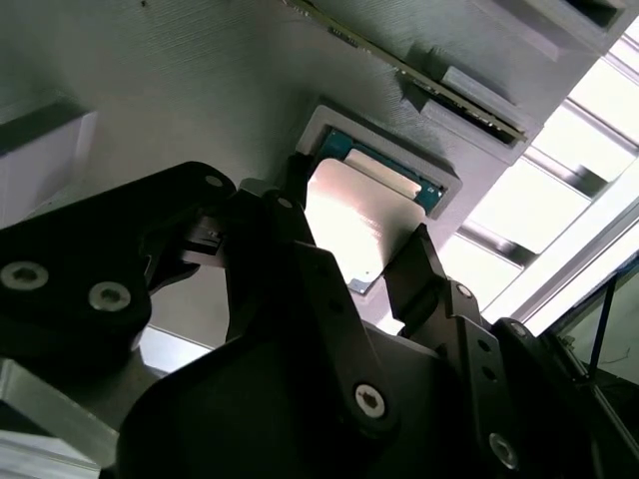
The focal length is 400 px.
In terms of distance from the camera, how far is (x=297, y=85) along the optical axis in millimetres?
134

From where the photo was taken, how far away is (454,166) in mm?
148

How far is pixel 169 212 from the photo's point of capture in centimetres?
9.6

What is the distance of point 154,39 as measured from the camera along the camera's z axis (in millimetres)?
126

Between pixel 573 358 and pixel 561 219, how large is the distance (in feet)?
3.867

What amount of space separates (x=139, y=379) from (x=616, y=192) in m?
0.184

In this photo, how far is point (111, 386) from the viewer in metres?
0.062

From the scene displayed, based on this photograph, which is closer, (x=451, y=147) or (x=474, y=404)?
(x=474, y=404)

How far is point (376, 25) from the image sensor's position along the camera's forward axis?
0.408ft

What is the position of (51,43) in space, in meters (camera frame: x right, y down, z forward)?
(-0.087, -0.063, 0.127)

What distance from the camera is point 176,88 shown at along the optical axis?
135 millimetres

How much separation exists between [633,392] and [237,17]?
184.3 centimetres

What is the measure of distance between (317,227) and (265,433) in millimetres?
97

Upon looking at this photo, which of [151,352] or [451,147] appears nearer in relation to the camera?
[451,147]

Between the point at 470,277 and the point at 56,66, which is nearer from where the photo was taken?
the point at 56,66

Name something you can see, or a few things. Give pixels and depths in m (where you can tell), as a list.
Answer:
- grey plastic tray [200,90]: 0.135 m
- long green memory stick [419,74]
- cpu [363,215]: 0.149 m

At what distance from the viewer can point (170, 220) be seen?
3.74 inches

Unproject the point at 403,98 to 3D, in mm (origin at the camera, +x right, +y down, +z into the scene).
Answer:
(30, -48, 136)
